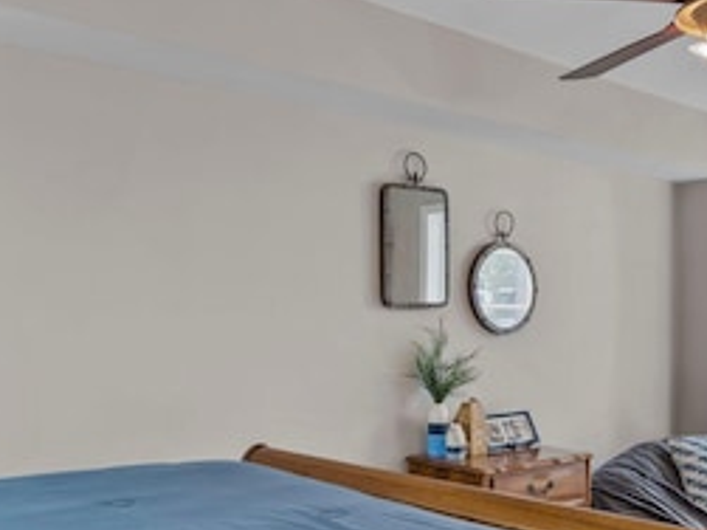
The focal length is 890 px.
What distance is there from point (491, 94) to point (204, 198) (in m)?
1.22

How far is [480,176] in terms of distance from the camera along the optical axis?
13.3ft

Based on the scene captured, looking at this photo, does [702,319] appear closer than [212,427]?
No

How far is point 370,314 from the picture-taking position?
12.0ft

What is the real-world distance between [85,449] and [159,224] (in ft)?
2.56

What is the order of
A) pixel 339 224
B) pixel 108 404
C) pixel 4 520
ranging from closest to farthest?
1. pixel 4 520
2. pixel 108 404
3. pixel 339 224

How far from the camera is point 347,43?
322cm

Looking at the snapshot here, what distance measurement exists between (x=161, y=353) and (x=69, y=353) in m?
0.30

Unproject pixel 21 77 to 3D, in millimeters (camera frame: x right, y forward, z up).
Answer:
(-995, 2962, 568)

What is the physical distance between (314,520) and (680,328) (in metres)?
3.52

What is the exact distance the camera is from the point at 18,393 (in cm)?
289

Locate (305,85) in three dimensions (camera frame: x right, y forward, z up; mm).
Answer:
(-151, 3254, 630)

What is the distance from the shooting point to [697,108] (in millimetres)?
4412

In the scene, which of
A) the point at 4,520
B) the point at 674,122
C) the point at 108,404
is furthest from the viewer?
the point at 674,122

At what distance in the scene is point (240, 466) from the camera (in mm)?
2587

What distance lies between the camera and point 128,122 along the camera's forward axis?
3.14 m

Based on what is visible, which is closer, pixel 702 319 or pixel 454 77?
pixel 454 77

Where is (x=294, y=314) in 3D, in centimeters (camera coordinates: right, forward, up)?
(-21, 345, -19)

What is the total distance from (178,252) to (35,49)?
0.76 meters

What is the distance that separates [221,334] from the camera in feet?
10.8

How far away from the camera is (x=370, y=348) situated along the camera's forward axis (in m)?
3.64

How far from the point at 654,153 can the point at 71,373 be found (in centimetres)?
282
